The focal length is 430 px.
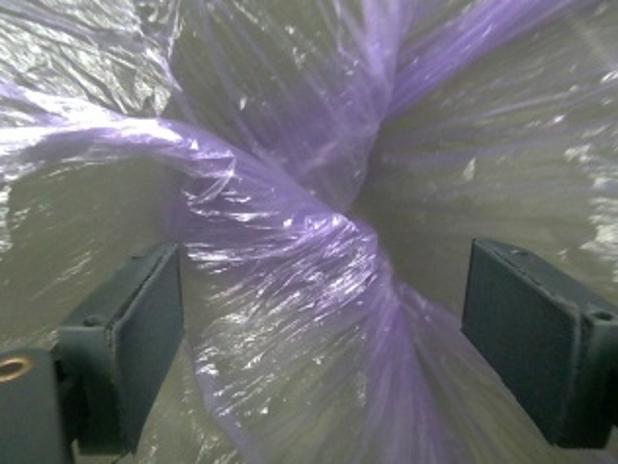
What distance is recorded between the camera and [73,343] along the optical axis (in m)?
0.06

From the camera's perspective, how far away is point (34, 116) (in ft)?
0.62

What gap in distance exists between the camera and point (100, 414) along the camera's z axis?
0.07 m

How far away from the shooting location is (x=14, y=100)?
0.19 m

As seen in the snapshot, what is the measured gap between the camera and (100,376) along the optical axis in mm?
65

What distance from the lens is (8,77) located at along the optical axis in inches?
7.34
